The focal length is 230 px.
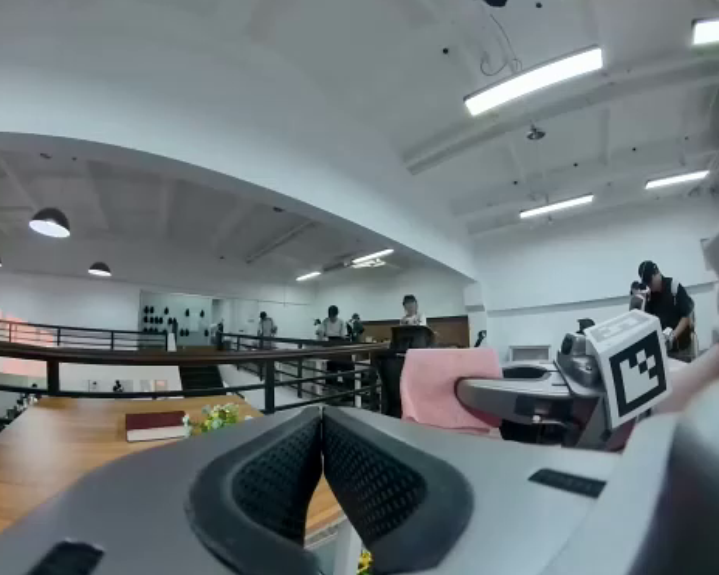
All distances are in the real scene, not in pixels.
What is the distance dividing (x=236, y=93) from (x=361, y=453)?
7.539ft

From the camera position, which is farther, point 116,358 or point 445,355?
point 116,358

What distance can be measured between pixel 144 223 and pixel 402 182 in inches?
214.33

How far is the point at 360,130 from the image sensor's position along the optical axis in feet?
8.365

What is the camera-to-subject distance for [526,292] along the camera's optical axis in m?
4.316

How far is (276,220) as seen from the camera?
4.703 metres

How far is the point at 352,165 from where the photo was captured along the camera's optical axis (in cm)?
233.1

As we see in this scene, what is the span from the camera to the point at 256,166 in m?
1.455

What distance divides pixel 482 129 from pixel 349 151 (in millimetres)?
1790

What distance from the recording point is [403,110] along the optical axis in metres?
2.432

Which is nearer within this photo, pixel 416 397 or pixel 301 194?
pixel 416 397

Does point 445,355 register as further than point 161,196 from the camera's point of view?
No

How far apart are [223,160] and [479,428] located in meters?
1.760

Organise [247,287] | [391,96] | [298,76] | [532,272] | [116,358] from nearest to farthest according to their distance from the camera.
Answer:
1. [116,358]
2. [298,76]
3. [391,96]
4. [532,272]
5. [247,287]

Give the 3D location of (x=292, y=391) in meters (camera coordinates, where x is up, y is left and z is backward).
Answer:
(-1.695, 1.057, -3.476)

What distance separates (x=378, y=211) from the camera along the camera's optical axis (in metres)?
2.500

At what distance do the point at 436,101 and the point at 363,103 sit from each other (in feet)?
2.737

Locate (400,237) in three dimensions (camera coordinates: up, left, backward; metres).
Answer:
(0.579, -0.486, -2.733)

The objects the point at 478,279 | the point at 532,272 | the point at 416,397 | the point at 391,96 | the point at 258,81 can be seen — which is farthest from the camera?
the point at 478,279

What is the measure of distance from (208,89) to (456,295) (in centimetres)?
545.3

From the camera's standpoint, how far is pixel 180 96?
105.8 centimetres

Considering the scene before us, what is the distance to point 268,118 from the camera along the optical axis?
160.7 cm

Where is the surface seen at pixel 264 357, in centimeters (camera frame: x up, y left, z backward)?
(-44.9, 59.9, -136.9)
